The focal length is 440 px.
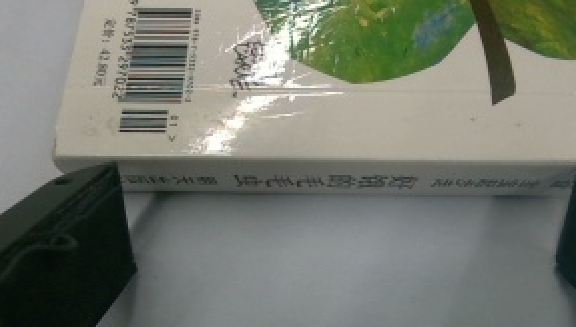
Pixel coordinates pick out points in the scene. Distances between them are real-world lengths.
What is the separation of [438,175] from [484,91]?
1.9 centimetres

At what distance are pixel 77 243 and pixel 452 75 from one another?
76 millimetres

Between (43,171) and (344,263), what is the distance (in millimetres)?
74

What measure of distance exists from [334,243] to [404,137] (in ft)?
0.091

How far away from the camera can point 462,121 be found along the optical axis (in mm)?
88

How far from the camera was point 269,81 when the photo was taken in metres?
0.094

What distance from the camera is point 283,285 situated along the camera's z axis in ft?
0.302

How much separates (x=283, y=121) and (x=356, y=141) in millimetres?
15

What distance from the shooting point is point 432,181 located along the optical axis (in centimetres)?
9.2

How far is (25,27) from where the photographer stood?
12.6 centimetres

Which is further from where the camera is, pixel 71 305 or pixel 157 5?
pixel 157 5

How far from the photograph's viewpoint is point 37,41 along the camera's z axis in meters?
0.123

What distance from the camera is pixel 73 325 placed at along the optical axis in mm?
65

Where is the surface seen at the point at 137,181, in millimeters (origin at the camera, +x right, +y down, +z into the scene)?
(-32, 4, 96)

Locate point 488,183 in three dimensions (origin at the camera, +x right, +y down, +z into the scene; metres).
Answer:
(0.042, 0.004, 0.088)

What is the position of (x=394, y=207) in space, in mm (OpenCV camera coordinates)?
(25, 10, 98)

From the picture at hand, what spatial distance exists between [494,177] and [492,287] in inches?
1.00

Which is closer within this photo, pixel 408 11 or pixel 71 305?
pixel 71 305

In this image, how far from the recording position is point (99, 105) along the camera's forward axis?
9.0 cm

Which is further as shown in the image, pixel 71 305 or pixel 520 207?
pixel 520 207

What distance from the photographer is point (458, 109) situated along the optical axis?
0.292 ft
